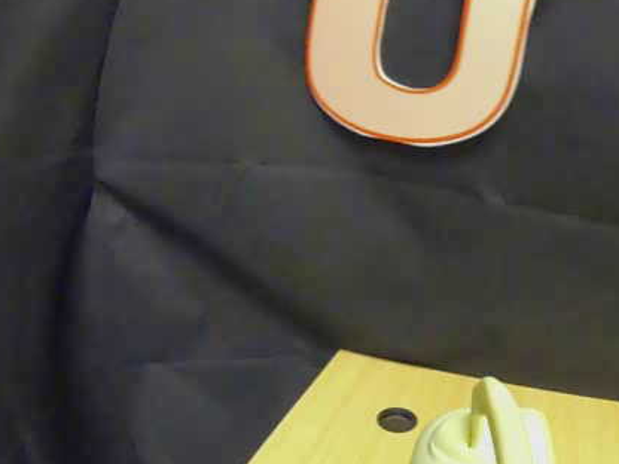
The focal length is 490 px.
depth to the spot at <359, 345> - 76 cm.
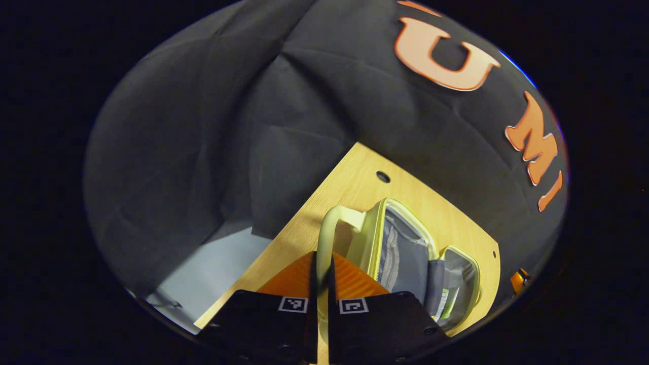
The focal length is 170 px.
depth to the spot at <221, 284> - 61 cm.
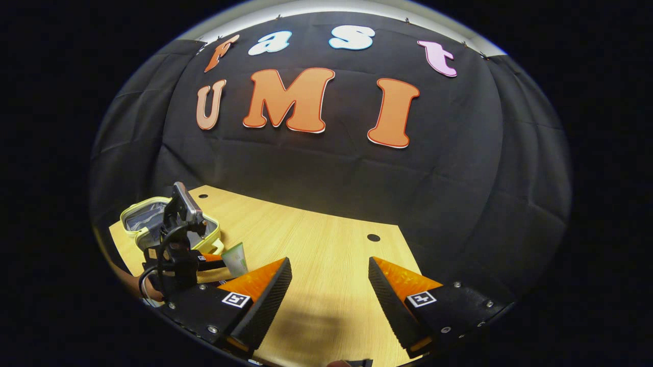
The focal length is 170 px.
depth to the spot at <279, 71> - 49 cm.
